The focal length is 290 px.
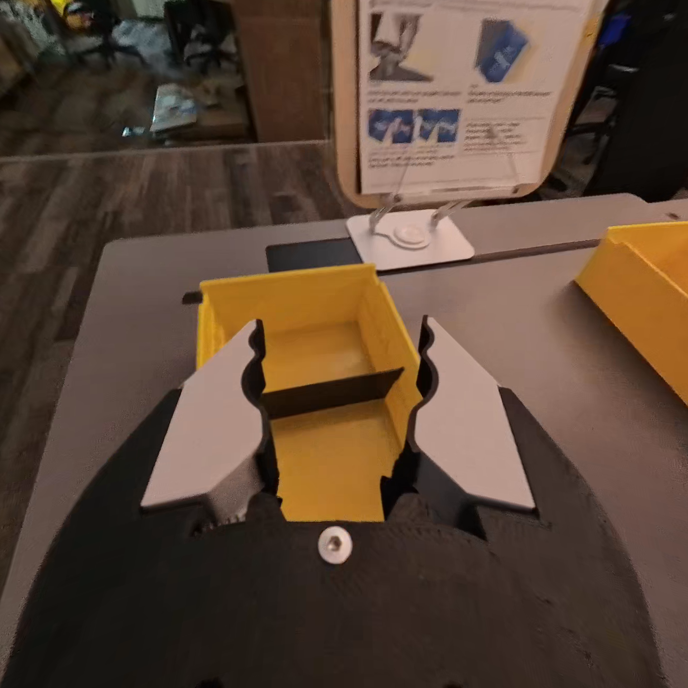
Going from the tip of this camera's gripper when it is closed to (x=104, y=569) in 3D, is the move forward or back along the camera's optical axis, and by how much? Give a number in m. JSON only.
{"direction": "back", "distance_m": 0.102}

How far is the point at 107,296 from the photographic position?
436 mm

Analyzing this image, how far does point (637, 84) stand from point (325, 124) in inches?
86.76

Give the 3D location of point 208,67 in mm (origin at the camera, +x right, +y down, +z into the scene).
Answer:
(-1648, -3359, 3508)

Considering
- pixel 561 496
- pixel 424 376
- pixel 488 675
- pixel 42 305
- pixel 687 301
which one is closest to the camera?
pixel 488 675

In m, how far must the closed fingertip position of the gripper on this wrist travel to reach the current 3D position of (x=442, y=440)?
0.092

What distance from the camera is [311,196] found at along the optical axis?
1.980m

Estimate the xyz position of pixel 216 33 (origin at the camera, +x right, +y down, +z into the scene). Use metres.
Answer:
(-1.471, -3.570, 3.323)

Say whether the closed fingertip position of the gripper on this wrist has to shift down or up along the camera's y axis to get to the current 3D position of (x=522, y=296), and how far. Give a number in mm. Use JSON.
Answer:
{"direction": "up", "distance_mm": 68}

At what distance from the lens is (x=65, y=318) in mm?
1280

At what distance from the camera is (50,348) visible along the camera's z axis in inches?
46.75

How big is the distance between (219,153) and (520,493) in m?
2.853

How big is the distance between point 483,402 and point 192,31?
527.7 centimetres

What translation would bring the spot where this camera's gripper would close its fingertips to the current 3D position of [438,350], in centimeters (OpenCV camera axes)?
(3.5, 1.7, -4.7)

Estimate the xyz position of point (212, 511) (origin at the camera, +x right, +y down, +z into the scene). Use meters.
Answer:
(-0.029, 0.037, 0.063)

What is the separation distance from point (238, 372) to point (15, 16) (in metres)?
5.304

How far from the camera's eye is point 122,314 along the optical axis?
42.0 centimetres

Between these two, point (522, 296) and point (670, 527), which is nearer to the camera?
point (670, 527)

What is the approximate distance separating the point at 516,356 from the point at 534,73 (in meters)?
0.366

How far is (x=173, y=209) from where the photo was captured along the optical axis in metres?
1.796

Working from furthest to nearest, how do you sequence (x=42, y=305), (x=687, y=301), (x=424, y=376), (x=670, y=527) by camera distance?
(x=42, y=305) > (x=687, y=301) > (x=670, y=527) > (x=424, y=376)

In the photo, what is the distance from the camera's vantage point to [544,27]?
1.118 feet

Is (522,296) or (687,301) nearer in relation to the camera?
(687,301)

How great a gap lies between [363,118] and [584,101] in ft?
8.514

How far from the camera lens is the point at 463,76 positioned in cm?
34.8

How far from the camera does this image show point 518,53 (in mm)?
349
